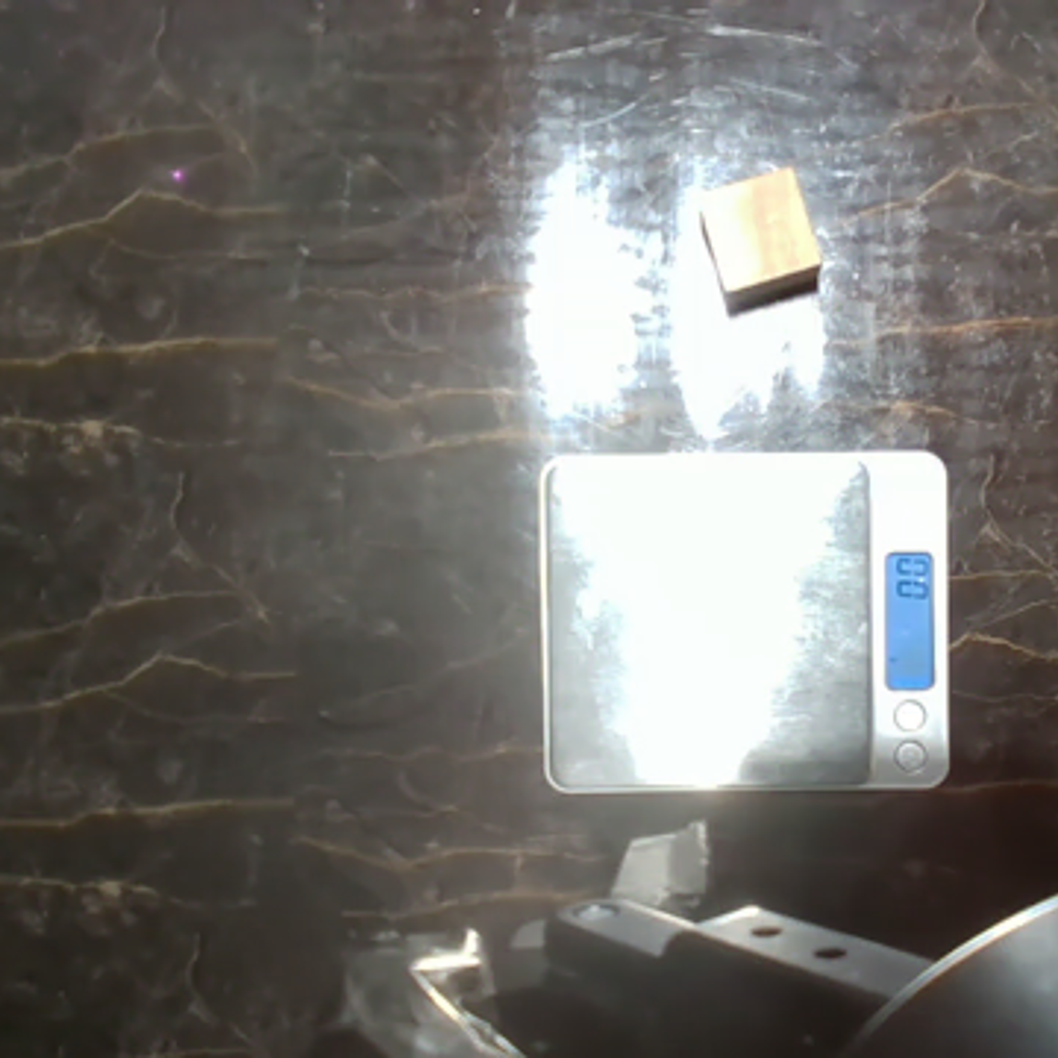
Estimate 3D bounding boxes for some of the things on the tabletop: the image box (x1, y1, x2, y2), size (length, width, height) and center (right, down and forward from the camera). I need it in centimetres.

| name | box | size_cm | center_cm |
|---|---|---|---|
| wooden cube | [702, 168, 820, 312] | [3.3, 3.0, 2.7] | [7.1, -8.7, 40.1] |

